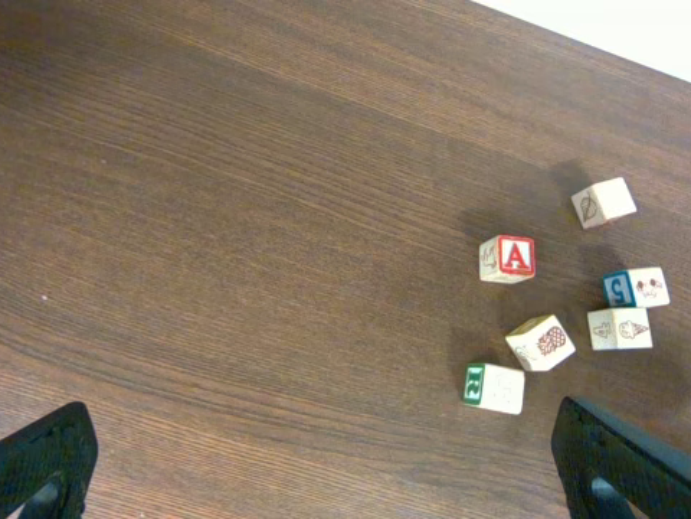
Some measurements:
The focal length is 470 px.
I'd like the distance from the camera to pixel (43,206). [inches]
13.0

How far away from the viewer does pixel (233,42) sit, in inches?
15.5

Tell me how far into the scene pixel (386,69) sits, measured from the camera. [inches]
16.4

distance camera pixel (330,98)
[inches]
15.7

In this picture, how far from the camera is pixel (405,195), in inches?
15.3

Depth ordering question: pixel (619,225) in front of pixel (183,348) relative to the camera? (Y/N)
N

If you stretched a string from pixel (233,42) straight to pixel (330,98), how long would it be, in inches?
3.8

